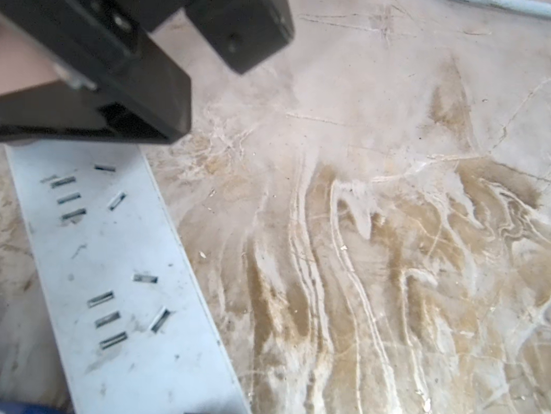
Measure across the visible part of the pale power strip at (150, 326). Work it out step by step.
True size ≈ 4.4 cm
Edge pixels: (59, 351), (208, 311)
Apparent size = √((208 − 59)² + (351 − 311)²) = 154 px
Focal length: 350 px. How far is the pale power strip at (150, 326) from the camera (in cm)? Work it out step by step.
Distance = focal length × true size / apparent size = 350 × 4.4 / 154 = 10.0 cm
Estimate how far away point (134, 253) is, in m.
0.12
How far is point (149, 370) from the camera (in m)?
0.10
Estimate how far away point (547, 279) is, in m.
0.16
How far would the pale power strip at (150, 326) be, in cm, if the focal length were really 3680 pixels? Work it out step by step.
Distance = focal length × true size / apparent size = 3680 × 4.4 / 154 = 105.1 cm
